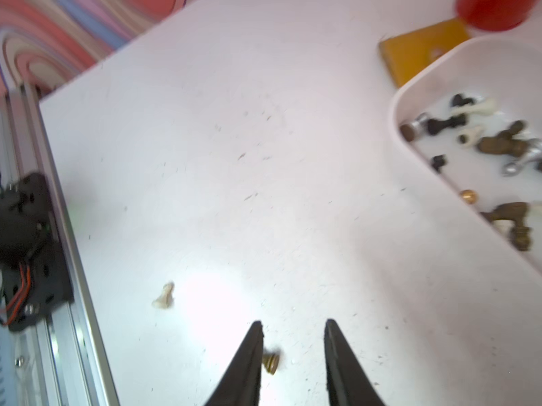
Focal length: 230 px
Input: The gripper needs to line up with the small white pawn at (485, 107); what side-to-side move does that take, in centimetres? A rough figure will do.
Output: Roughly 22 centimetres right.
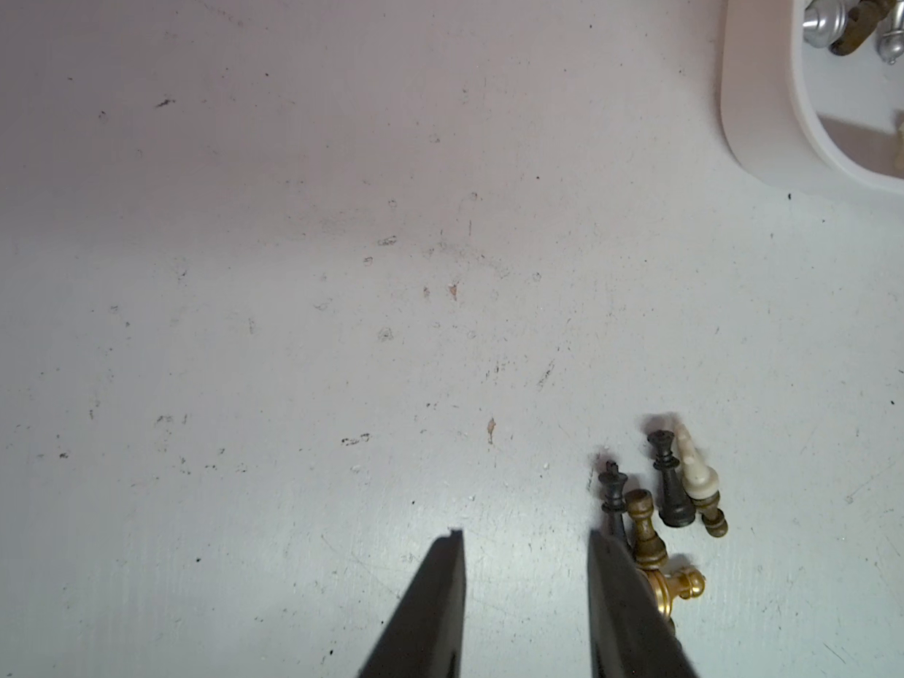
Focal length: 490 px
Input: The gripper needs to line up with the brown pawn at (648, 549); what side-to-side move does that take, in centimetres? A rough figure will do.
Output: Roughly 6 centimetres right.
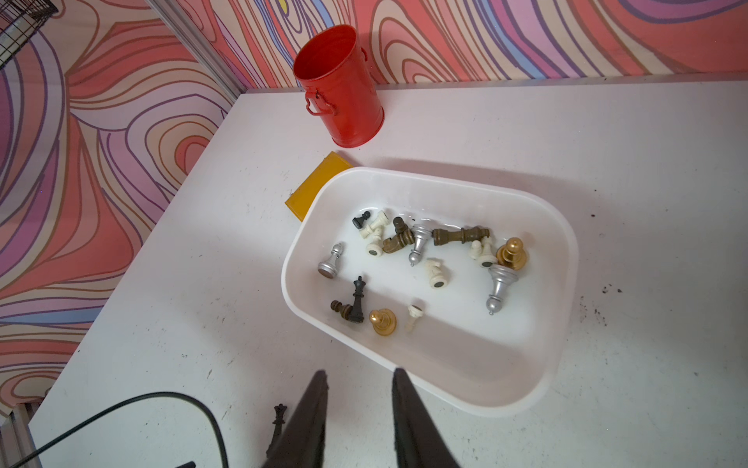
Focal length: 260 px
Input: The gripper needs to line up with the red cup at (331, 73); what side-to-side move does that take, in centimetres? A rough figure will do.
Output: Roughly 4 centimetres left.
